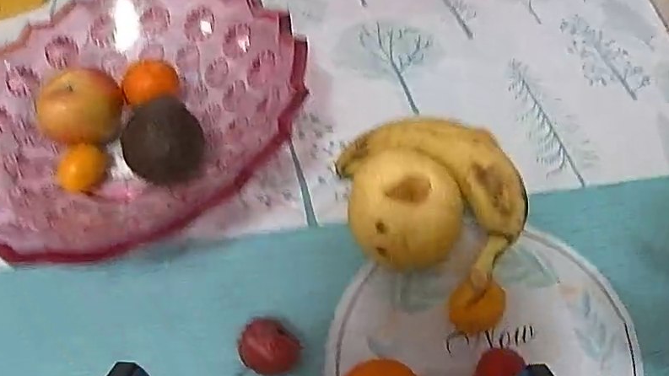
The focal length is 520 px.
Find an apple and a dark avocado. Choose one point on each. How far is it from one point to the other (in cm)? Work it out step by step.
Apple: pixel (81, 104), depth ~ 32.9 cm
Dark avocado: pixel (160, 139), depth ~ 31.1 cm
Gap in the image plane ~ 7.5 cm
Depth gap = 32.9 - 31.1 = 1.8 cm
Straight-line distance = sqrt(gap in the image plane**2 + depth gap**2) = sqrt(7.5**2 + 1.8**2) = 7.7 cm
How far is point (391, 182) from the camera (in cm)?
29.2
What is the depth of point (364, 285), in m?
0.32
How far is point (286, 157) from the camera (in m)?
0.37
